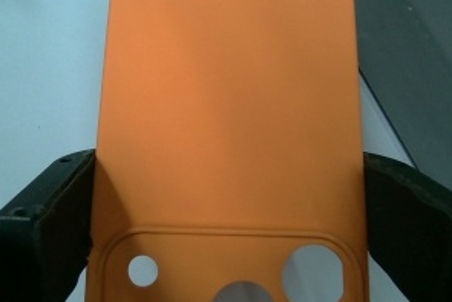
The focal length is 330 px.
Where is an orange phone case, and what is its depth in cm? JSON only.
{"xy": [230, 186], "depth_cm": 8.0}
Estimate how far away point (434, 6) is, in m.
0.162
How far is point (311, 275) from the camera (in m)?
0.136
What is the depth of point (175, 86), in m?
0.085
